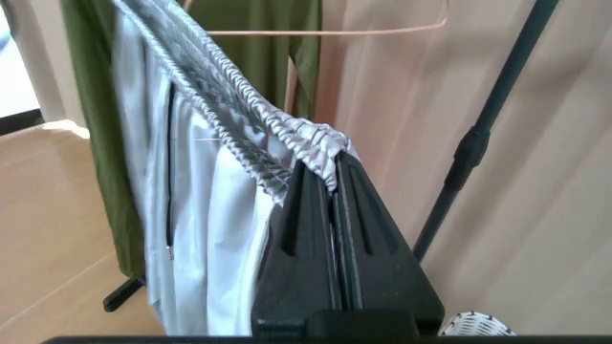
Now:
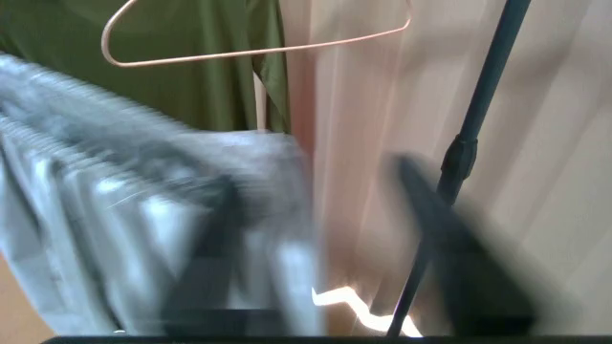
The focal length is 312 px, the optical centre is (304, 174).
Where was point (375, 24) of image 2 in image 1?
[407, 21]
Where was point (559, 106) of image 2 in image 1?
[571, 119]
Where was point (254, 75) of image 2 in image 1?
[289, 57]
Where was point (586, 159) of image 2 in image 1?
[590, 173]
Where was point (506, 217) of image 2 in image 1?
[506, 221]
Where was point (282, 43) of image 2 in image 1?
[317, 30]
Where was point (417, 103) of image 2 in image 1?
[436, 102]
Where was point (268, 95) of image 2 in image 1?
[298, 78]
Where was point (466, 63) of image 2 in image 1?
[488, 68]
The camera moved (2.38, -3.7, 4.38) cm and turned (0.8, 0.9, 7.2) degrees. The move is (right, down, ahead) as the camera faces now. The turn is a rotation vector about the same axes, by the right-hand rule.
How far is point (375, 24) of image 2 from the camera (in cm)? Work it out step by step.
Same point in image 1: (407, 21)
Lens distortion: small
Corrected for the turn = (407, 21) rotated by (-0.8, -0.9, -7.2) degrees = (381, 16)
Parallax in y = 16 - 24 = -8 px, too small to triangulate
Depth ≈ 58.1 cm
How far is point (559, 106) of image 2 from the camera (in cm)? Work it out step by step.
Same point in image 1: (571, 119)
Lens distortion: small
Corrected for the turn = (571, 119) rotated by (-0.8, -0.9, -7.2) degrees = (553, 92)
Parallax in y = 92 - 106 = -14 px
Pixels from centre = 92 - 174 = -82 px
Depth = (focal length * move down - pixels from centre * move ahead) / parallax = (312 * (-3.7) - (-82) * 4.38) / (-14) = (-1154.4 - (-359.16)) / (-14) = -795.24 / (-14) = 56.8 cm
